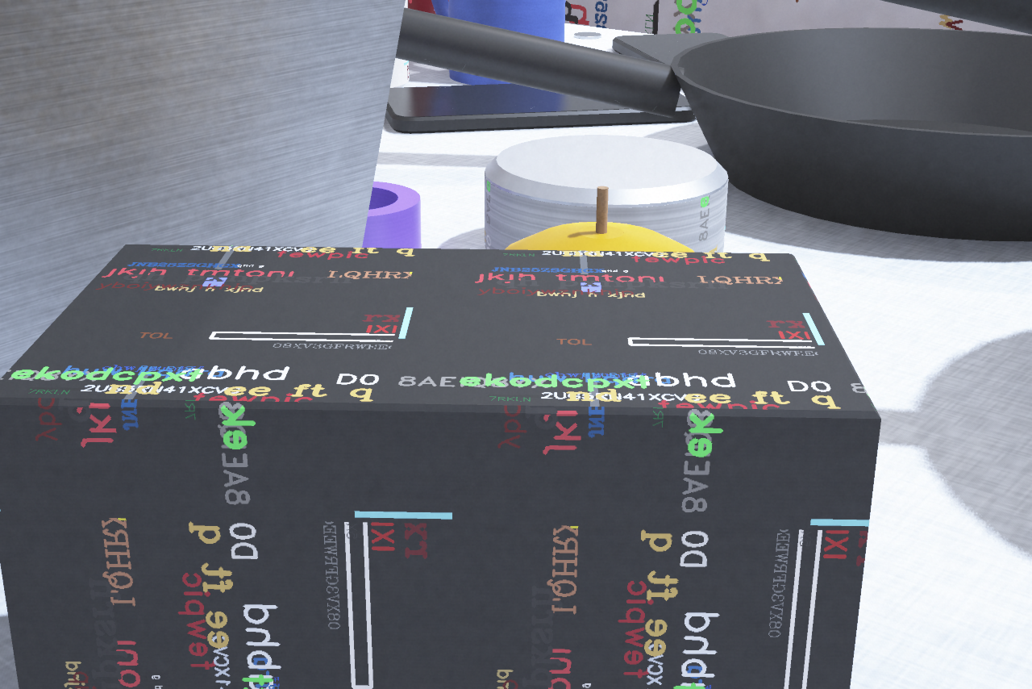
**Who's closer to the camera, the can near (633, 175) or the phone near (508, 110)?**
The can.

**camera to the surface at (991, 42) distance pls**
~0.69 m.

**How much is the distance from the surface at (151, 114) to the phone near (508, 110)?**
~0.39 m.

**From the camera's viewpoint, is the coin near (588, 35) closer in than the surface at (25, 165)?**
Nope.

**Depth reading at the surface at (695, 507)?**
~0.19 m.

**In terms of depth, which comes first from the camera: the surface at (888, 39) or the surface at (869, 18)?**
The surface at (888, 39).

